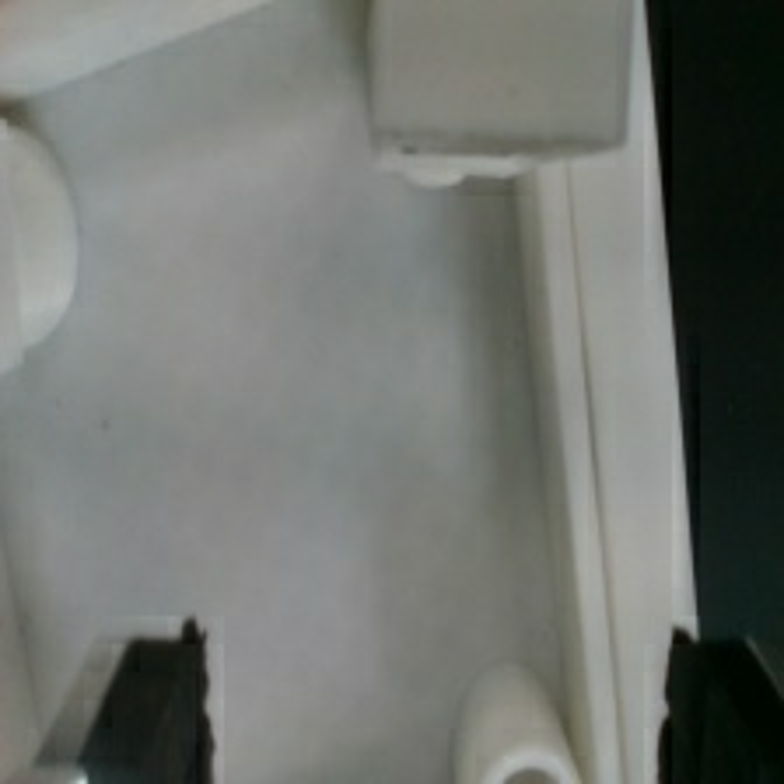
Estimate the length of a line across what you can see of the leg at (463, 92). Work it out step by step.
Actual span ≈ 2.8 cm
Endpoints: (372, 92), (624, 92)
Apparent span = 624 - 372 = 252 px
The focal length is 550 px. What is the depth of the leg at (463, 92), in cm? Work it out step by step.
Distance from the camera = focal length * actual span / apparent span = 550 * 2.8 / 252 = 6.1 cm
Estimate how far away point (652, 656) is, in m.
0.139
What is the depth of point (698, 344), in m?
0.160
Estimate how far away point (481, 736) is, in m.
0.153
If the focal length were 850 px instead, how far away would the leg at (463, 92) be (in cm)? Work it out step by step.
Distance from the camera = focal length * actual span / apparent span = 850 * 2.8 / 252 = 9.4 cm
